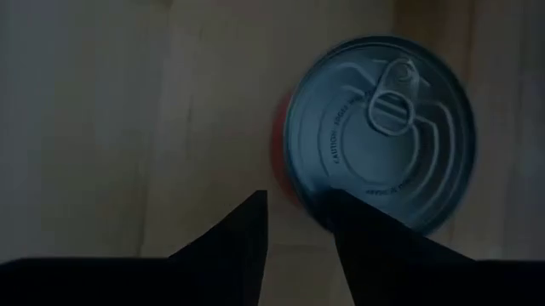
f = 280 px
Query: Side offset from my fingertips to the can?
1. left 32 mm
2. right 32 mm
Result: 2
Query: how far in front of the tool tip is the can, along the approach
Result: 12 mm.
